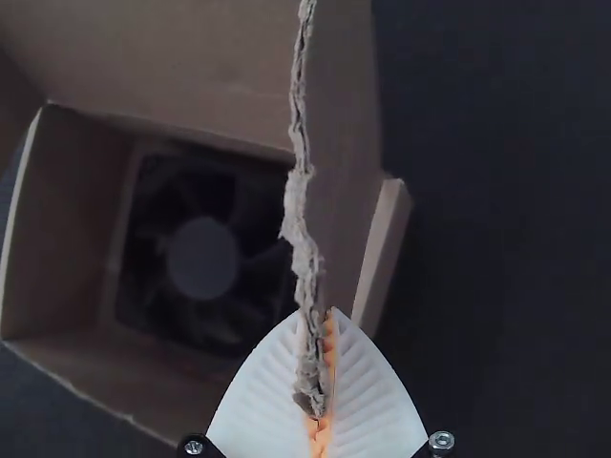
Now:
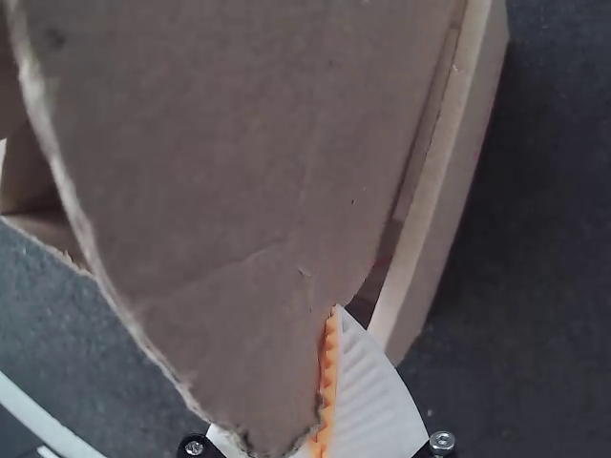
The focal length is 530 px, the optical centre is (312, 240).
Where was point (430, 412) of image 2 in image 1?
out of view
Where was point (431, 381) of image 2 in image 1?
out of view
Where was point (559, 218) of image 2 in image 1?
[447, 360]
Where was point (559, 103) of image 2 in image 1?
[454, 270]
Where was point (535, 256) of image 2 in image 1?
[425, 388]
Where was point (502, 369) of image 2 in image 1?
out of view
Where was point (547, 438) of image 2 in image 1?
out of view
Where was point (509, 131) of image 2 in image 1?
[409, 293]
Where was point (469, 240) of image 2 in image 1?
hidden
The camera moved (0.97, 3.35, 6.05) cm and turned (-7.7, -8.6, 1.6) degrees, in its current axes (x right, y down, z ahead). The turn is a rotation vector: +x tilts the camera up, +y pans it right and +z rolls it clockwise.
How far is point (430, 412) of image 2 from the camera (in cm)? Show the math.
In image 1: out of view, so can't triangulate
Depth ≈ 21.7 cm
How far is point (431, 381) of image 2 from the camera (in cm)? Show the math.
In image 1: out of view, so can't triangulate
Depth ≈ 21.5 cm
